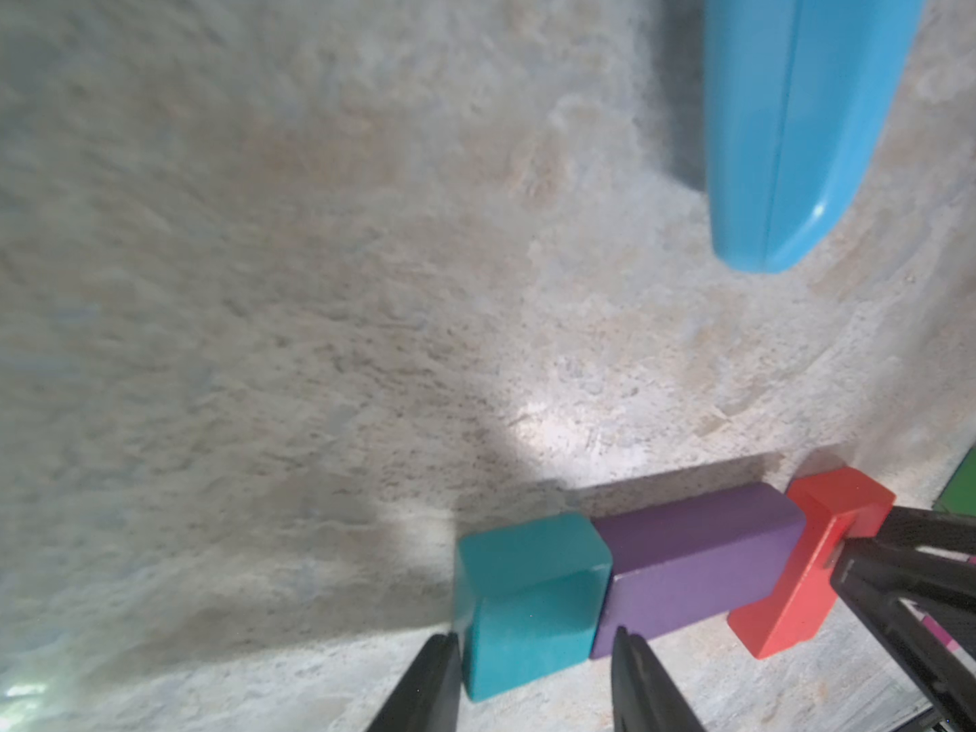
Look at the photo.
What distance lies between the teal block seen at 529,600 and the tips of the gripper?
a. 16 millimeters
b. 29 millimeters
a
